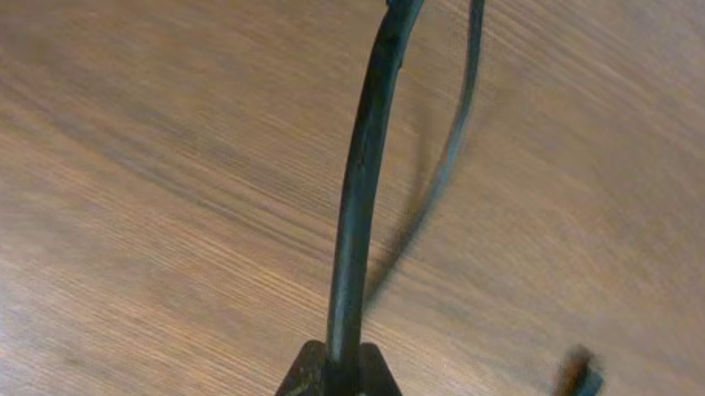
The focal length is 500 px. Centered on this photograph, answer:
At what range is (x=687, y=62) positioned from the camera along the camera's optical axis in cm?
31.6

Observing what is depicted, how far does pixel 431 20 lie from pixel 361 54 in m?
0.047

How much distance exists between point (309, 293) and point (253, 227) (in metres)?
0.046

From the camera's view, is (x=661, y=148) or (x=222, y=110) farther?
(x=661, y=148)

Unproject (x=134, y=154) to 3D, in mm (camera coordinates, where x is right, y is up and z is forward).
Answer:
(-113, 23, 259)

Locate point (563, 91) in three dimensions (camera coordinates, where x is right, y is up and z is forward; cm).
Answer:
(12.7, 6.4, 30.1)

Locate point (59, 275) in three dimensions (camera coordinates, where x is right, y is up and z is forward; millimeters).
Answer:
(-146, -38, 248)

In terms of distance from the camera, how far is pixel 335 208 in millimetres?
273

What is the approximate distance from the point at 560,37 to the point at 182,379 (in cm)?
29.0

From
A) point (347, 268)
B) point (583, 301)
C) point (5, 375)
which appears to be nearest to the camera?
point (347, 268)

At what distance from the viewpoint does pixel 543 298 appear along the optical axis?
0.287m

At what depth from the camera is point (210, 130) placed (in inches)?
10.47

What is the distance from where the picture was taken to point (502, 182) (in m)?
0.290

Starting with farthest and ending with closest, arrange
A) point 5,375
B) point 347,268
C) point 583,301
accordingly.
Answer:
point 583,301
point 5,375
point 347,268

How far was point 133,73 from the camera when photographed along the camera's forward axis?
262 millimetres

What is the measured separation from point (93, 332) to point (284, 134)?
13.9cm

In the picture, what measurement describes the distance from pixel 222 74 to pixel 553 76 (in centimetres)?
19.4

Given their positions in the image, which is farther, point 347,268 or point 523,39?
point 523,39

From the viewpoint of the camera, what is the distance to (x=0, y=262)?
9.62 inches

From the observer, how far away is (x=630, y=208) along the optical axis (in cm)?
30.1

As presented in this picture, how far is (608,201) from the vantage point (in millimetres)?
299

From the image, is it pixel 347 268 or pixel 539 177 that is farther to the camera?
pixel 539 177

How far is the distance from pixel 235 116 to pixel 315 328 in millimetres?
121
